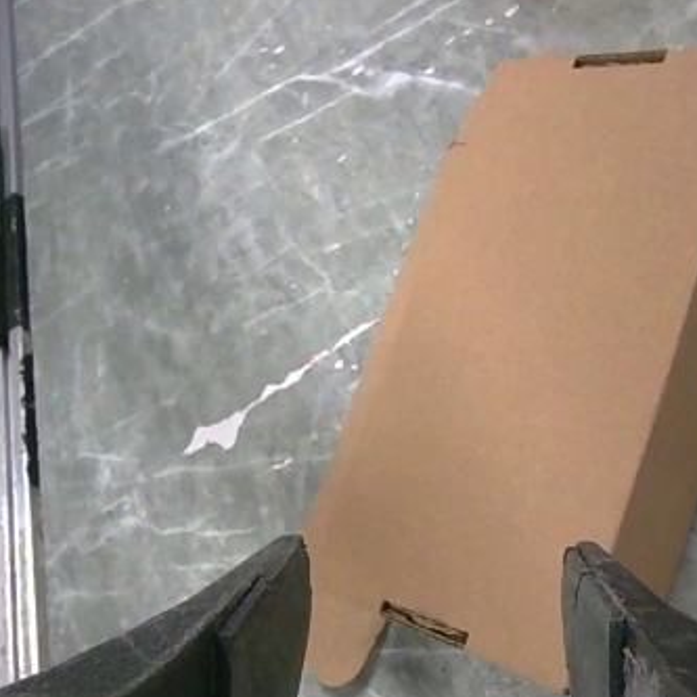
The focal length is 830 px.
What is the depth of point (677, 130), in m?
0.228
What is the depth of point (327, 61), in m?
0.406
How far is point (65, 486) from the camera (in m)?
0.417
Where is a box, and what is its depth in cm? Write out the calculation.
Pixel: (543, 402)
Edge pixels: (461, 645), (651, 54)
Size in pixels = sqrt((651 - 461)^2 + (645 - 54)^2) = 621 px
True size ≈ 17.8 cm
Distance from the camera = focal length * true size / size in pixels = 830 * 17.8 / 621 = 23.8 cm
